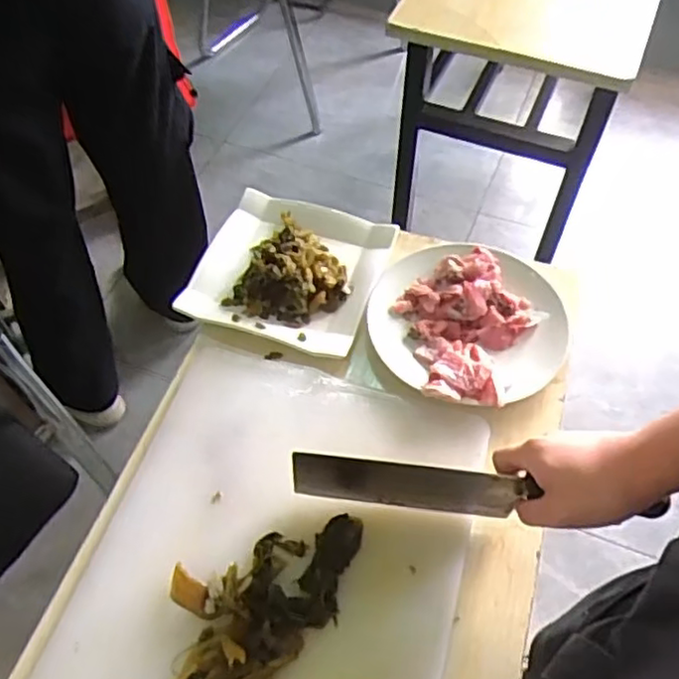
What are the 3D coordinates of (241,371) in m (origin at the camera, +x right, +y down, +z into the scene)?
(-0.101, 0.033, 0.707)

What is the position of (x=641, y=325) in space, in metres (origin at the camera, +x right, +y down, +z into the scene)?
(0.988, -0.047, 2.236)

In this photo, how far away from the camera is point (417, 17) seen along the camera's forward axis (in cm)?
110.3

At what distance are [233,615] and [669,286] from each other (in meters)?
2.06

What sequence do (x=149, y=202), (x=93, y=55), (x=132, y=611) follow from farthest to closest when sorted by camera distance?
(x=149, y=202), (x=93, y=55), (x=132, y=611)

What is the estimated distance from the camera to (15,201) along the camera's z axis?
1084mm

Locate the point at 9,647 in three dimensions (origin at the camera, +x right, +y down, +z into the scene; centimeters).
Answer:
(-63.6, 59.4, 131.7)

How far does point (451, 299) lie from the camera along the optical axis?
0.75 metres

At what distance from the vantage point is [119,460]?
1.51m

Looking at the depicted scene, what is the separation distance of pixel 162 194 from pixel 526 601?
1013mm

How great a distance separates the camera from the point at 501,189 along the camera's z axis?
6.625 ft

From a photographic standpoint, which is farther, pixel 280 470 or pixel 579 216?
pixel 579 216

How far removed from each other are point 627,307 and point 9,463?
1.90 meters

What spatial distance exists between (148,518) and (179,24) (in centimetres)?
223.5

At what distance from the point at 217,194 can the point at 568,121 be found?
1.13 m

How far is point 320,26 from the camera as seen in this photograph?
236.3cm

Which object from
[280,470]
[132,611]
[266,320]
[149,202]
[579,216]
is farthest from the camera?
[579,216]

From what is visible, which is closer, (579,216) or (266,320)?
(266,320)

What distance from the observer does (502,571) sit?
1.982 feet

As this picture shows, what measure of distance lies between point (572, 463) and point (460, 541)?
0.500 feet

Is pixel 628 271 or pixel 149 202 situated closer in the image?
pixel 149 202

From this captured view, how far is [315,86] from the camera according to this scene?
2230mm

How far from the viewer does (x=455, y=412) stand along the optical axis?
0.68m
